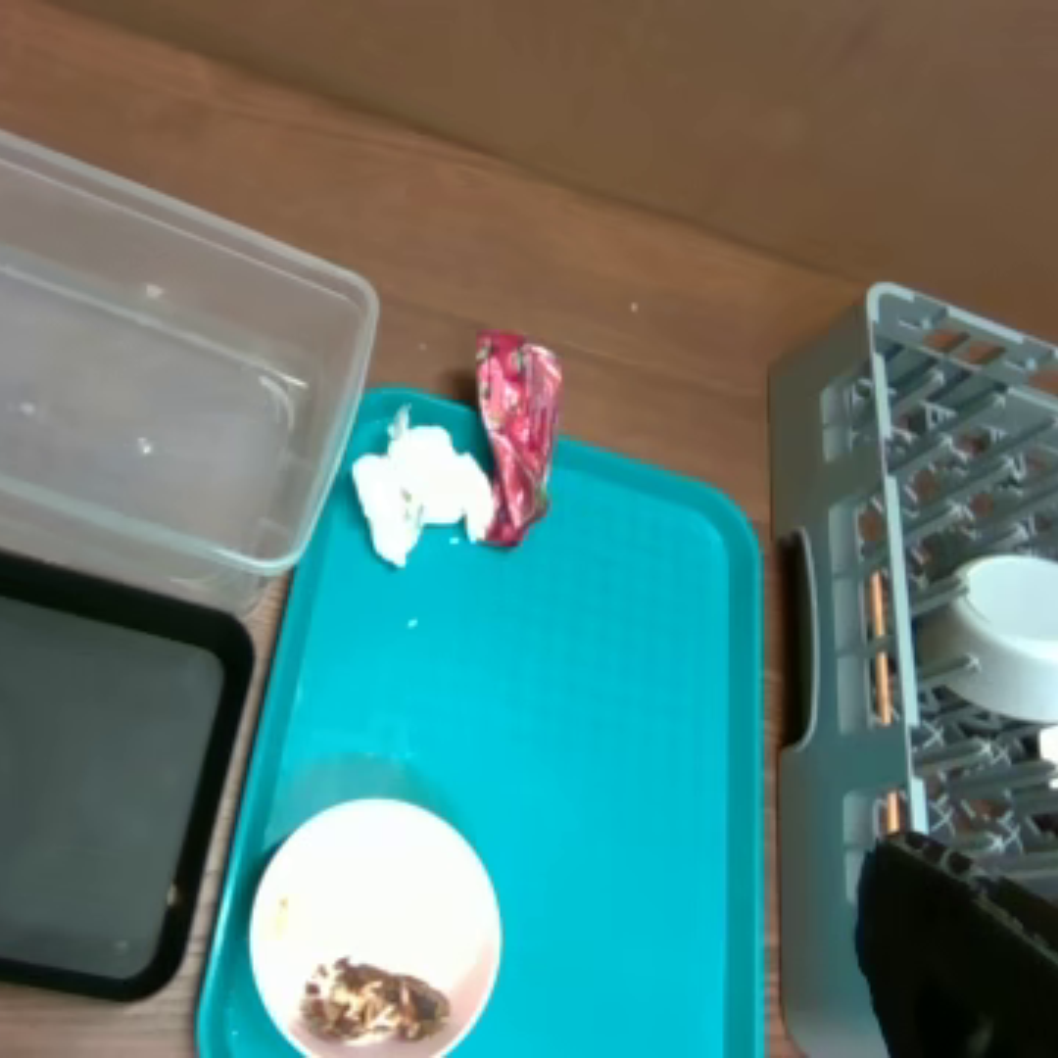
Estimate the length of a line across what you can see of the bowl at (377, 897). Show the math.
True span ~ 12.1 cm
Edges: (251, 928), (501, 928)
Span in the image = 501 - 251 = 250 px
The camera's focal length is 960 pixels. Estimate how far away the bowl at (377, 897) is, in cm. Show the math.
Depth = focal length * true span / span in the image = 960 * 12.1 / 250 = 46.5 cm
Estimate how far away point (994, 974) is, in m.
0.075
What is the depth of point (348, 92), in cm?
70.3
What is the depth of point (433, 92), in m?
0.694
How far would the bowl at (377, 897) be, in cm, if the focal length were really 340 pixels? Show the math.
Depth = focal length * true span / span in the image = 340 * 12.1 / 250 = 16.5 cm
